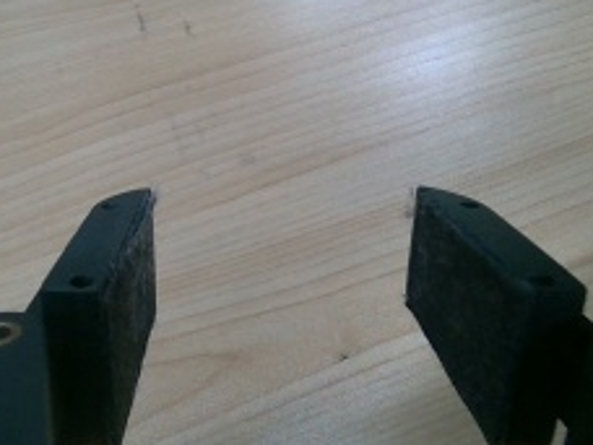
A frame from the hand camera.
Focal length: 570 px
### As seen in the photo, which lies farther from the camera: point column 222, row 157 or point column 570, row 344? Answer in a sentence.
Between point column 222, row 157 and point column 570, row 344, the object deeper in the scene is point column 222, row 157.

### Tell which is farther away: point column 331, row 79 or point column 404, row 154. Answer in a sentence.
Of the two, point column 331, row 79 and point column 404, row 154, the farther is point column 331, row 79.

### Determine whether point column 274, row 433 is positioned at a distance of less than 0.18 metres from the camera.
yes

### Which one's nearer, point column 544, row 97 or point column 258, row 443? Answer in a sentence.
Weighing point column 544, row 97 against point column 258, row 443 for camera distance, the nearer is point column 258, row 443.

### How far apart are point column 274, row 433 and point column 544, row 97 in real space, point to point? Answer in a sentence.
The distance separating point column 274, row 433 and point column 544, row 97 is roughly 0.153 metres.

